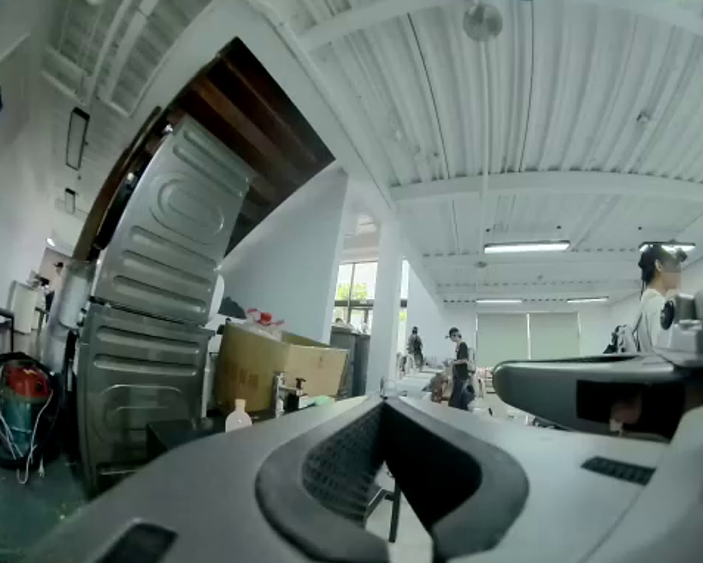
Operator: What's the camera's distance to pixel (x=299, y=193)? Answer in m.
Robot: Roughly 2.237 metres from the viewpoint.
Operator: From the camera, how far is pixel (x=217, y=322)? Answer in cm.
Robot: Somewhere near 154.8 centimetres.
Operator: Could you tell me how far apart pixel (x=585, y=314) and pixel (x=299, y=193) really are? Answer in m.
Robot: roughly 6.170 metres
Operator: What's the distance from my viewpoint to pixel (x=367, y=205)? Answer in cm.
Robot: It's roughly 246.0 centimetres from the lens.
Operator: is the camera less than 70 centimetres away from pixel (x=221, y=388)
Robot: No.
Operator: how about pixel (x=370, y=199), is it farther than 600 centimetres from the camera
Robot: No.
